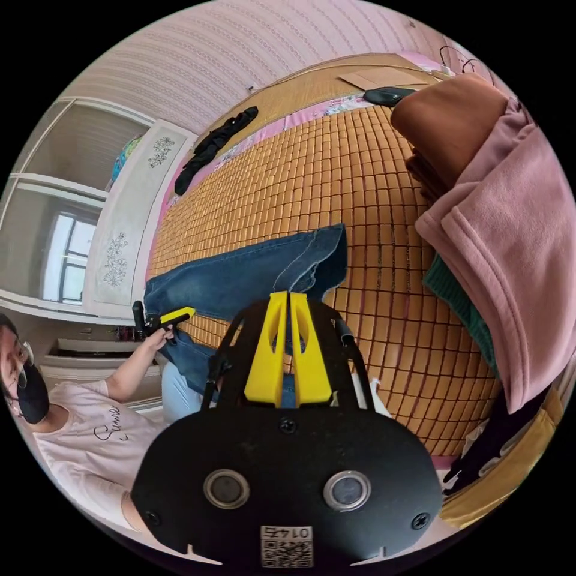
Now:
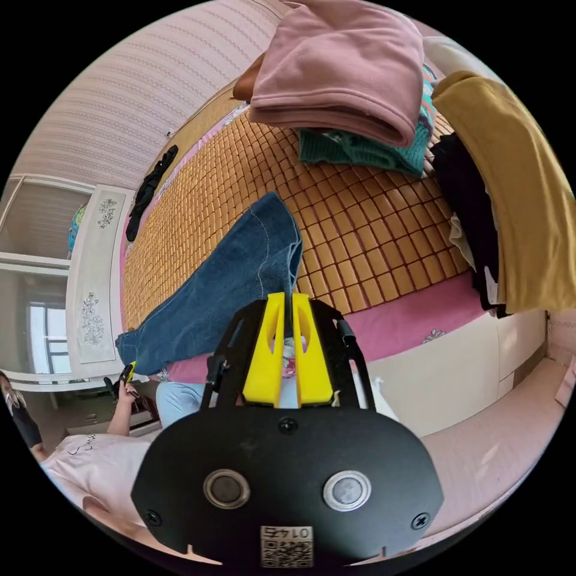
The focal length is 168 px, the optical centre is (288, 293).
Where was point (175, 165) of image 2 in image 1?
[250, 133]
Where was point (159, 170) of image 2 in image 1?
[229, 129]
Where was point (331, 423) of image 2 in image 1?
on the gripper
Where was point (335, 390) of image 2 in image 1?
on the gripper
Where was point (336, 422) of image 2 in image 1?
on the gripper
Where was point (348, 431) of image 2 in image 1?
on the gripper
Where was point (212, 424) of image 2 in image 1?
on the gripper
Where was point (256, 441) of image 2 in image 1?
on the gripper
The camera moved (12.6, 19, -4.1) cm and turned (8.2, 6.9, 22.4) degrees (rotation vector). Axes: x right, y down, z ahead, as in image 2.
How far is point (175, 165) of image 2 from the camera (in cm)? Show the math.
In image 1: (250, 133)
Lens distortion: too large to triangulate
Estimated depth ≈ 62.5 cm
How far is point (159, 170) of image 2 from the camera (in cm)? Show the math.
In image 1: (229, 129)
Lens distortion: too large to triangulate
Estimated depth ≈ 69.9 cm
